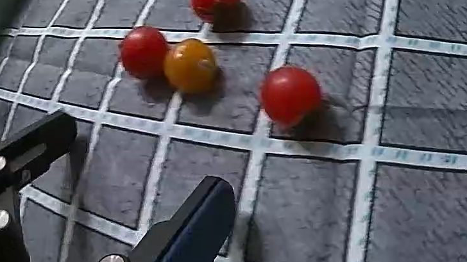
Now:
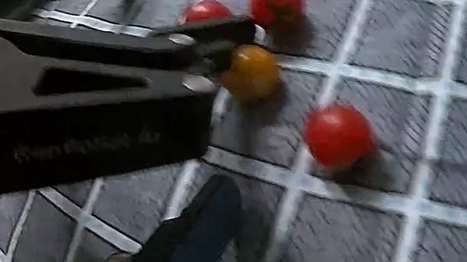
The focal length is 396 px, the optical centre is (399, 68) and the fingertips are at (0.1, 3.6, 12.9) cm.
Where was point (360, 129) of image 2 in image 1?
[310, 87]
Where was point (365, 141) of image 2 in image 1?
[315, 98]
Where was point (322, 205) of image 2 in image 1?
[283, 162]
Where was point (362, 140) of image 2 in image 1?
[313, 98]
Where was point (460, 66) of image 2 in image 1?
[399, 21]
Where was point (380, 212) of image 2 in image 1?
[337, 162]
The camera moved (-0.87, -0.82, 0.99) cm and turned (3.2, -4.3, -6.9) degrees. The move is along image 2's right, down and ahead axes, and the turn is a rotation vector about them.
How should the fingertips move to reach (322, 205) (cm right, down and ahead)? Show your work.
Same point in image 1: (283, 162)
Lens distortion: too large to triangulate
Depth ≈ 11.3 cm
Right of the camera ≈ -2.3 cm
Down from the camera ≈ 4.1 cm
Offset = (right, down, depth) - fingertips = (-2.3, 4.1, 11.3) - (0.1, 3.6, 12.9) = (-2.4, 0.5, -1.6) cm
Would closing now pinch that exact spot? maybe
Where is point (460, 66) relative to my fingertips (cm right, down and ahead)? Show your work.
Same point in image 1: (399, 21)
Lens distortion: small
Corrected for the turn = (399, 21) rotated by (-3.2, 4.3, 6.9) degrees = (433, 45)
Disparity in x = 433 - 460 = -27 px
Pixels from centre = 433 - 399 = 34 px
Depth = (focal length · move right - pixels from centre · move ahead) / disparity = (396 · (-0.87) - 34 · 0.99) / (-27) = (-344.52 - 33.66) / (-27) = -378.18 / (-27) = 14.0 cm
Right of the camera = (x - centre x) · depth / focal length = (460 - 399) · 14.0 / 396 = 2.2 cm
Down from the camera = (y - centre y) · depth / focal length = (66 - 68) · 14.0 / 396 = -0.1 cm
Offset = (right, down, depth) - fingertips = (2.2, -0.1, 14.0) - (0.1, 3.6, 12.9) = (2.1, -3.7, 1.1) cm
Would closing now pinch that exact spot? no
